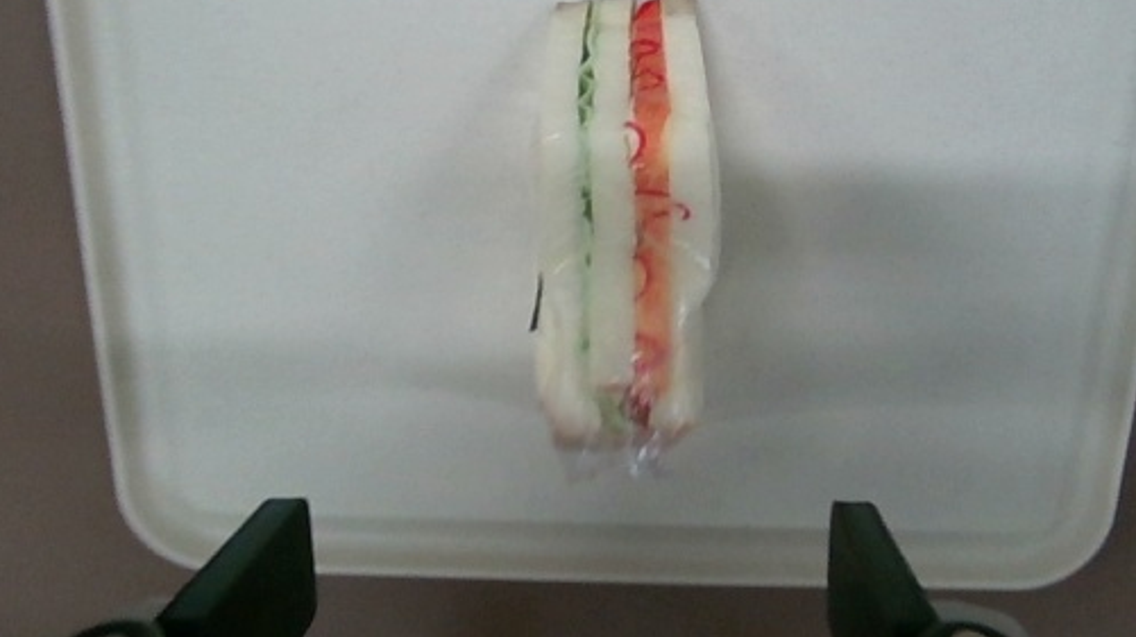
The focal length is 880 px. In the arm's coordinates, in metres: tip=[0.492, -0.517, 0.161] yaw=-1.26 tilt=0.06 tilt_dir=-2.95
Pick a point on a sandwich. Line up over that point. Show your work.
Sandwich: pixel (626, 221)
Spot straight below the gripper: (595, 388)
Error right in the picture ≈ 0.008 m
Error up in the picture ≈ 0.036 m
Picture right, in the arm's axes = (cos(yaw), sin(yaw)) = (cos(-1.26), sin(-1.26)) = (0.306, -0.952)
Picture up, in the arm's axes = (-sin(yaw), cos(yaw)) = (0.952, 0.306)
Move = error right × picture right + error up × picture up = 0.008 × (0.306, -0.952) + 0.036 × (0.952, 0.306) = (0.037, 0.003) m
Goal = tip + move = (0.492, -0.517) + (0.037, 0.003) = (0.529, -0.514) m
Distance to move = √(0.037² + 0.003²) = 0.037 m
Lined up before moving (within 0.02 m)? 0.037 ≥ 0.02, so no
